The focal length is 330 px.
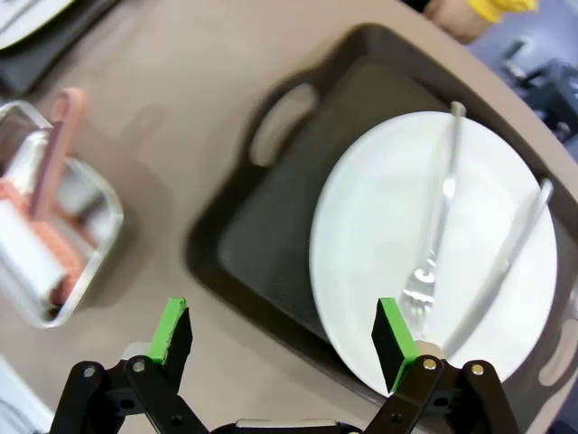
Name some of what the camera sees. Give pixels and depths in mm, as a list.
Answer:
- stiff tray handle (263, 115): 249 mm

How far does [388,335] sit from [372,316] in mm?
142

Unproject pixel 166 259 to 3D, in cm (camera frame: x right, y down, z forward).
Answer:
(-10.3, 3.0, 26.1)

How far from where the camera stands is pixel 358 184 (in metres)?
0.26

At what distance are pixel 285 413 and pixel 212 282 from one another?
5.20 inches

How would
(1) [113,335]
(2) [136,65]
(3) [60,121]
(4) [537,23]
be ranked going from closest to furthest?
1. (3) [60,121]
2. (1) [113,335]
3. (2) [136,65]
4. (4) [537,23]

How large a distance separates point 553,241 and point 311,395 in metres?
0.29

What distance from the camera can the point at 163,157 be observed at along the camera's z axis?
0.27 m

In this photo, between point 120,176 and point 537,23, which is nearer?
point 120,176

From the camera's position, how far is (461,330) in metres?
0.25

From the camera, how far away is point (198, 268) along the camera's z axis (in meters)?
0.24

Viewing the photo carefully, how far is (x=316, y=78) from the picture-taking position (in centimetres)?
27.0

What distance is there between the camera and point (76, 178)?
10.12 inches

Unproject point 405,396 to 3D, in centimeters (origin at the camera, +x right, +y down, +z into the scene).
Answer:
(3.2, 4.7, 7.7)

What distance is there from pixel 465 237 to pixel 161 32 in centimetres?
36.0

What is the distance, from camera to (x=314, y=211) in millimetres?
272

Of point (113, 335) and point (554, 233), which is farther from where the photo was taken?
point (554, 233)

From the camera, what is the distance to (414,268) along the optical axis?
0.847ft
